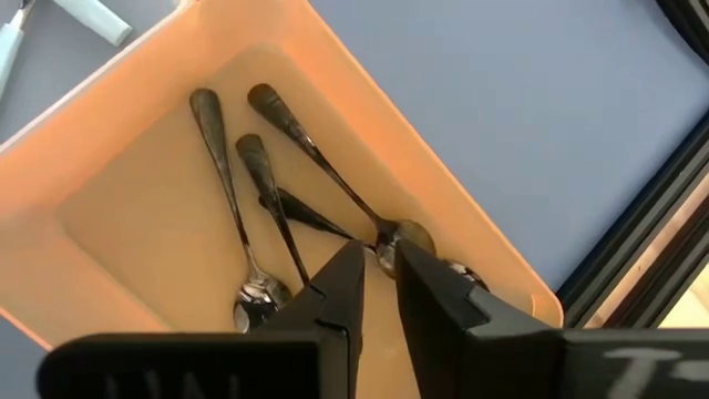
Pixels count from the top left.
the dark-handled spoon at pixel (x=264, y=295) up/down offset (gripper frame) (inches): down by 3
the dark-handled spoon at pixel (x=264, y=295) forward separation from the jaw tips along the tool axis (inches): 3
